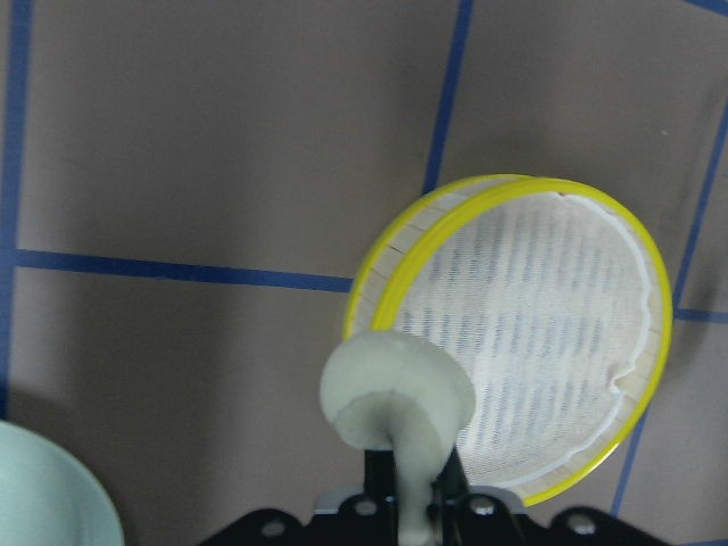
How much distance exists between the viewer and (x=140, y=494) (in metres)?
0.34

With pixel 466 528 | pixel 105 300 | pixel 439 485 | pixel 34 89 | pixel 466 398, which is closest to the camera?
pixel 466 528

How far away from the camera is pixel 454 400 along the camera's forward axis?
171 millimetres

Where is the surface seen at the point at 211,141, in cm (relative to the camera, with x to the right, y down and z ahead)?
(-9.1, -7.5, 30.3)

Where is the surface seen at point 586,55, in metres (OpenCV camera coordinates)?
(0.150, -0.150, 0.363)

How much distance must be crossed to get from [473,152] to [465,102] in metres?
0.03

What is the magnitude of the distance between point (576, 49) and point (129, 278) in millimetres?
327

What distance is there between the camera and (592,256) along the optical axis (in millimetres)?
334

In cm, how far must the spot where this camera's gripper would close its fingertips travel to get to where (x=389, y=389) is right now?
2.3

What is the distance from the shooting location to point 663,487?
1.606 ft

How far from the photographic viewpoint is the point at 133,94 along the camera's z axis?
11.24 inches

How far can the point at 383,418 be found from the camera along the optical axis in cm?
16.1

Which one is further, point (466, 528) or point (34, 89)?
point (34, 89)

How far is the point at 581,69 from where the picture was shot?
14.37 inches

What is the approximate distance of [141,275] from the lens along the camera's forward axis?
12.11 inches

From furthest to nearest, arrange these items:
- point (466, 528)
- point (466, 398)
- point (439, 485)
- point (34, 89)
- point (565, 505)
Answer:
1. point (565, 505)
2. point (34, 89)
3. point (466, 398)
4. point (439, 485)
5. point (466, 528)

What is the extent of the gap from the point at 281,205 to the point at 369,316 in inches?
3.53

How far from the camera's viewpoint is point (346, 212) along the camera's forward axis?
337mm

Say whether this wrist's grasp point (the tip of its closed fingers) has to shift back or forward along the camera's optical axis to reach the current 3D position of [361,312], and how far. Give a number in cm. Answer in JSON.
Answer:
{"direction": "forward", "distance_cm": 15.4}

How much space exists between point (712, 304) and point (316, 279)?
1.155 feet

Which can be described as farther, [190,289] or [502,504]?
[190,289]

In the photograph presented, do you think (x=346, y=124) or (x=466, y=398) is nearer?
(x=466, y=398)

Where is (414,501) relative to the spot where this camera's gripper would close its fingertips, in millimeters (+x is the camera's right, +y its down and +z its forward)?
(1, 4, -17)

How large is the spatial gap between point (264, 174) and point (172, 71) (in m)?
0.07

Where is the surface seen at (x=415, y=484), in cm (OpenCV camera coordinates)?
(1.3, 5.8, 14.5)

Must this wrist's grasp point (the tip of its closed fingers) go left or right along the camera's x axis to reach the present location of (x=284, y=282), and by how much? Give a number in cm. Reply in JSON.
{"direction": "left", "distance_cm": 6.5}

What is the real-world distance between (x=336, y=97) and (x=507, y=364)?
20.2 centimetres
